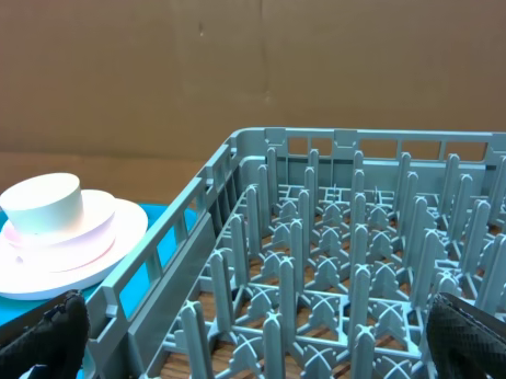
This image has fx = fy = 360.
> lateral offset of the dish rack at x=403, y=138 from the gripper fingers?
right by 7 inches
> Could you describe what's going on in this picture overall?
A grey-green plastic rack with rows of upright pegs fills much of the view, and it looks empty. To its left, a small stack of pale dishes sits on something bright blue. Two dark gripper tips reach in from the lower corners, and there is a plain brown surface behind everything.
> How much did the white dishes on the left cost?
The photo can't tell me what the dishes cost.
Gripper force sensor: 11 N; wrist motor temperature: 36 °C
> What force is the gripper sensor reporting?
The gripper force sensor reports 11 N.
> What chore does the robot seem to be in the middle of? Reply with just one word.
Dishwashing
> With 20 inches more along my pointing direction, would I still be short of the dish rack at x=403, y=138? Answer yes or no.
no
